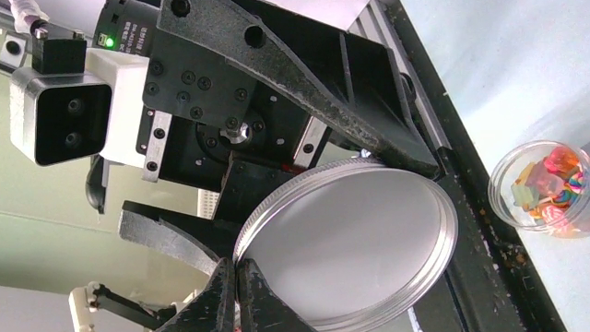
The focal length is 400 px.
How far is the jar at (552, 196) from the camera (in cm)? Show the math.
True span ~ 8.2 cm
Endpoints: (545, 232), (563, 143)
Apparent span = sqrt((563 - 545)**2 + (232 - 143)**2) = 91 px
Depth = focal length * true span / apparent span = 400 * 8.2 / 91 = 36.0 cm
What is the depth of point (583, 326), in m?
0.350
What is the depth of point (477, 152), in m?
0.479
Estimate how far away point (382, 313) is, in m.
0.173
